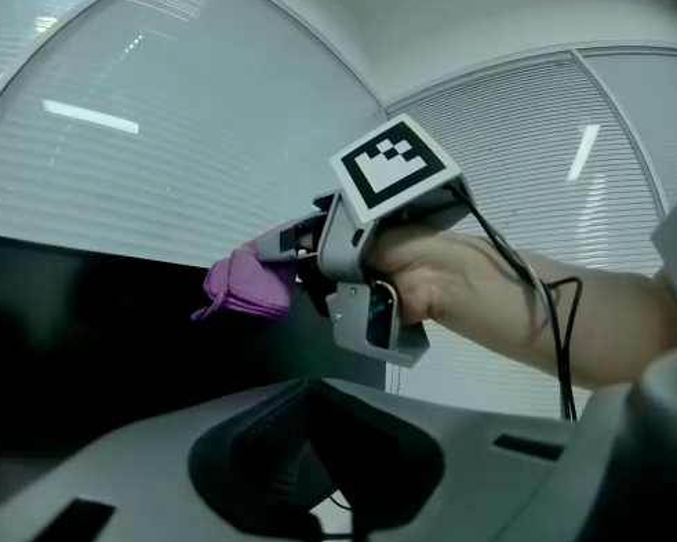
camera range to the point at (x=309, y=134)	57.7 centimetres.
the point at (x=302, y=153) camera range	54.2 centimetres.
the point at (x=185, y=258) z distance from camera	28.8 centimetres.
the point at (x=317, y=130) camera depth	60.9 centimetres.
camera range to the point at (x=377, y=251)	13.3 centimetres.
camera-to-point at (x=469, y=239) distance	12.4 centimetres.
